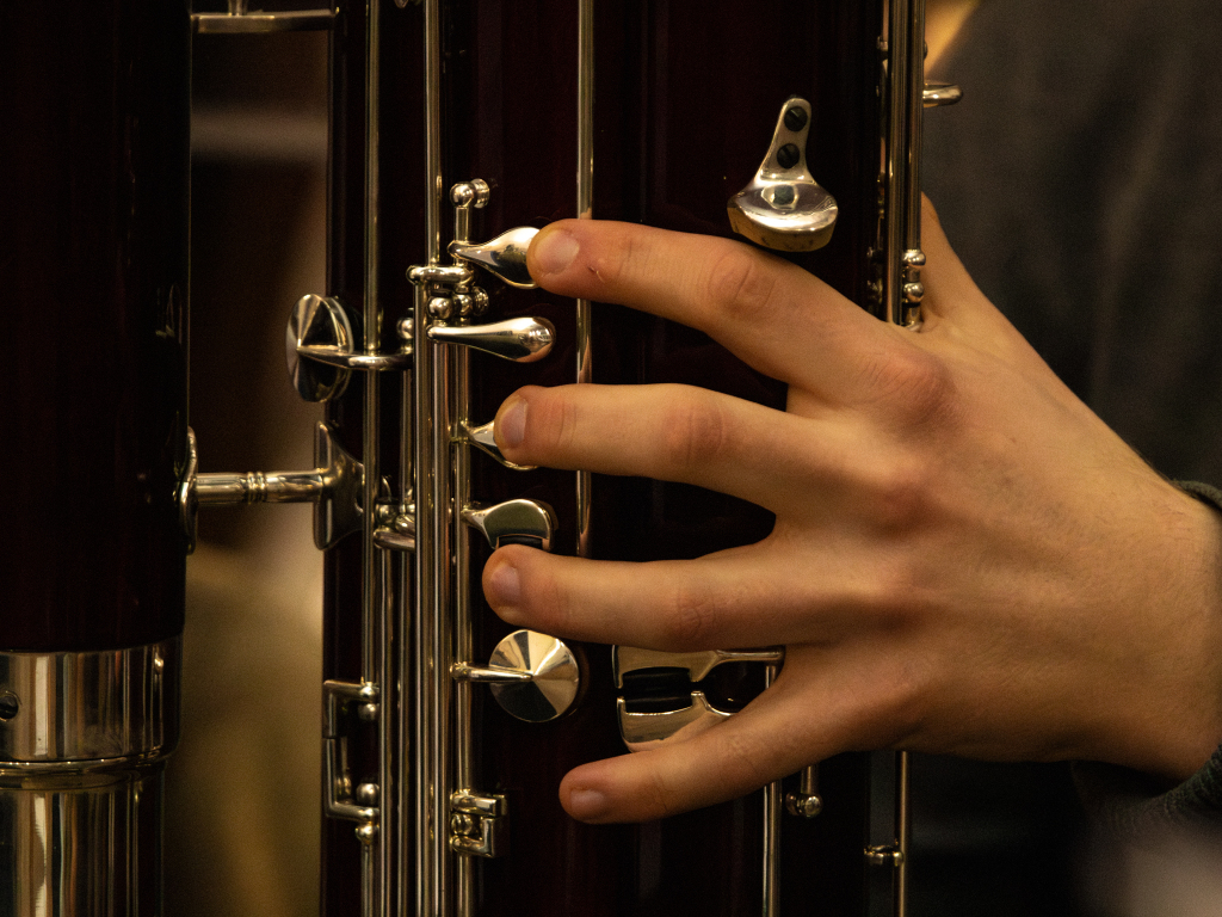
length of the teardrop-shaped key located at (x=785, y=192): 3.8cm
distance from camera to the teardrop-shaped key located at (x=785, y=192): 42.6cm
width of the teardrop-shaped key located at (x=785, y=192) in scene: 2.6cm
